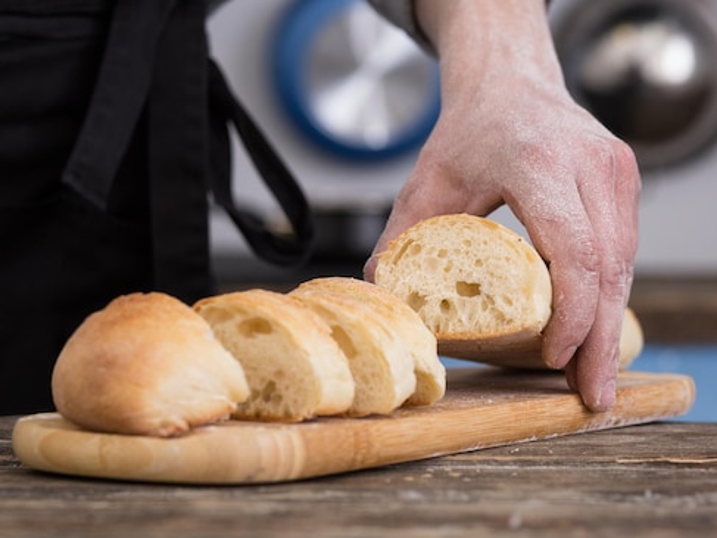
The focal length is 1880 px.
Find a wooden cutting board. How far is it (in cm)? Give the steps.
Location: (349, 439)
Opposite edges: (25, 463), (691, 398)
Apparent span = sqrt((691 - 25)^2 + (463 - 398)^2) = 669 px
Physical span: about 27.3 cm
Depth = focal length * physical span / apparent span = 1880 * 27.3 / 669 = 76.7 cm
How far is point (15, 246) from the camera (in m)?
1.08
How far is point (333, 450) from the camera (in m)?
0.75
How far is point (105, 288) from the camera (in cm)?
110.5
